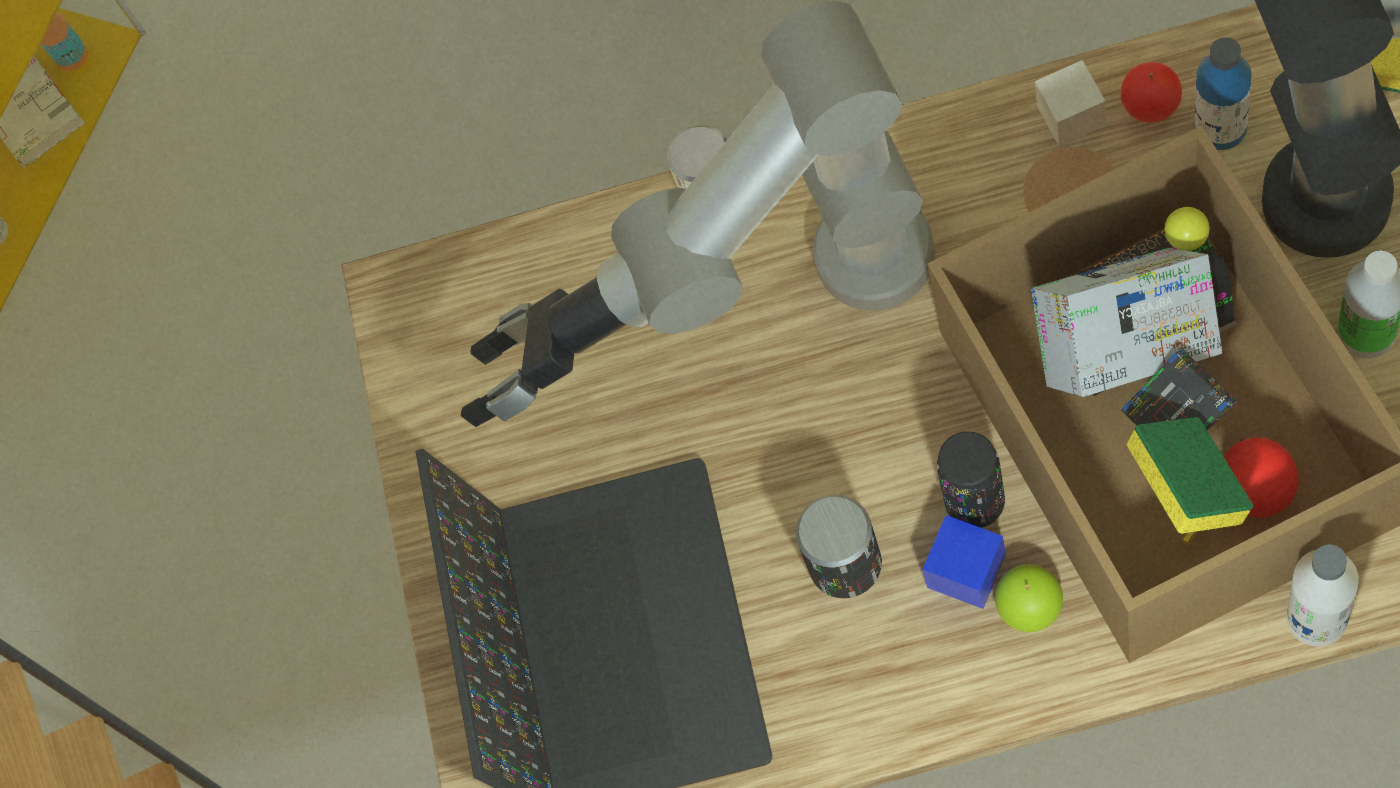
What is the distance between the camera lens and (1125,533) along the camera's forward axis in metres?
2.46

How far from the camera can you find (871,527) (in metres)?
2.39

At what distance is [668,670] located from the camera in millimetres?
2472

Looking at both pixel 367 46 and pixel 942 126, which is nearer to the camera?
pixel 942 126

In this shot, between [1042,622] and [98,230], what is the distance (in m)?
1.98

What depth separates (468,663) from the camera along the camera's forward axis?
7.603 ft

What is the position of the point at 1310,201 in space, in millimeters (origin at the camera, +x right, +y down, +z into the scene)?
(612, -193, 2490)

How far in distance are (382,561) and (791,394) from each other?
3.803 ft

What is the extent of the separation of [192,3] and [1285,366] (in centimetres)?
212.9

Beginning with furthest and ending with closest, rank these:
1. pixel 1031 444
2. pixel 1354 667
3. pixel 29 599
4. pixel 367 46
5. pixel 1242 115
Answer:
pixel 367 46
pixel 29 599
pixel 1354 667
pixel 1242 115
pixel 1031 444

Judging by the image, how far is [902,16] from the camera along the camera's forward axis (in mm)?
3761

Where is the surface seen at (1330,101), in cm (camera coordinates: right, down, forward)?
(57.6, -26.7, 227.1)

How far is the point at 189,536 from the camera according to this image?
363.1 centimetres

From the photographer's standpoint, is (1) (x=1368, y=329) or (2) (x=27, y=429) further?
(2) (x=27, y=429)

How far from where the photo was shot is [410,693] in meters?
3.48

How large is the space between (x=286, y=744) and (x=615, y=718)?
3.776 feet

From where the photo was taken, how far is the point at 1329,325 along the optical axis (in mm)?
2327
